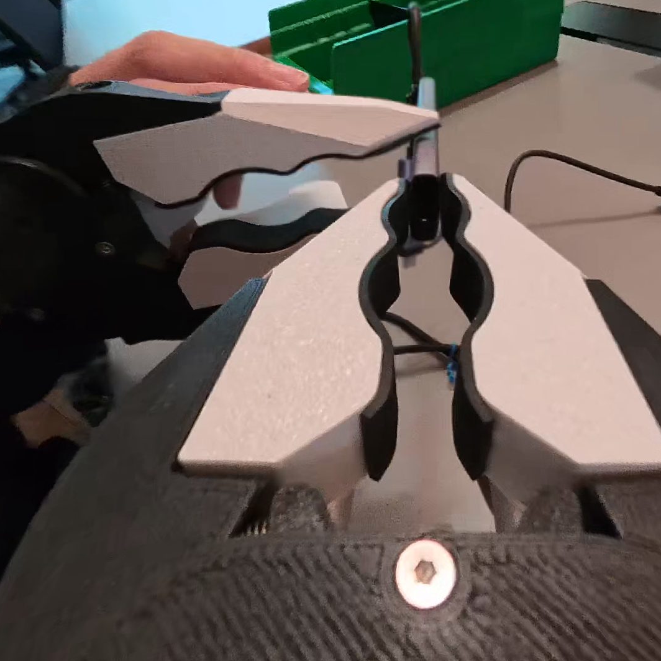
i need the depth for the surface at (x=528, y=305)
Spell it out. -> Eight centimetres
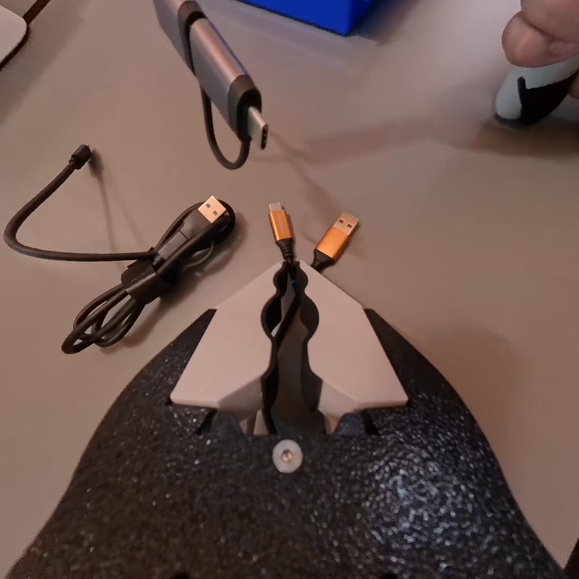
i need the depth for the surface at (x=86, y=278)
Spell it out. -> Eighteen centimetres
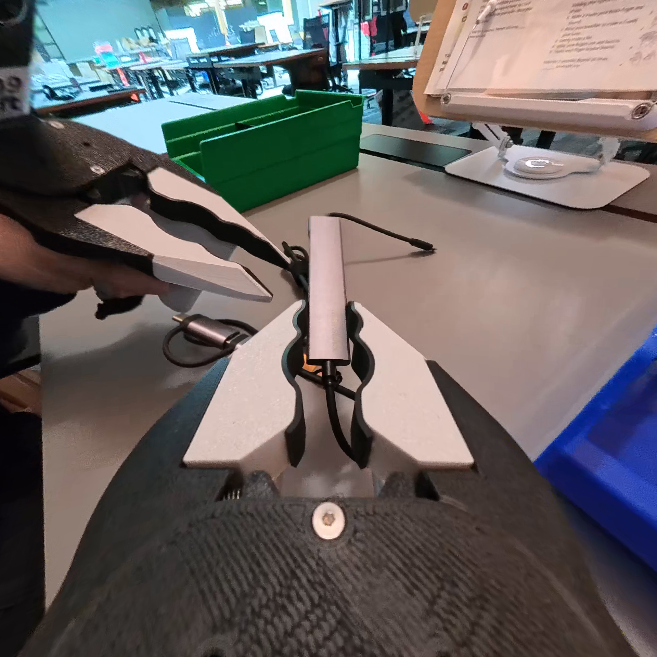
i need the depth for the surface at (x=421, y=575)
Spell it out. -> Four centimetres
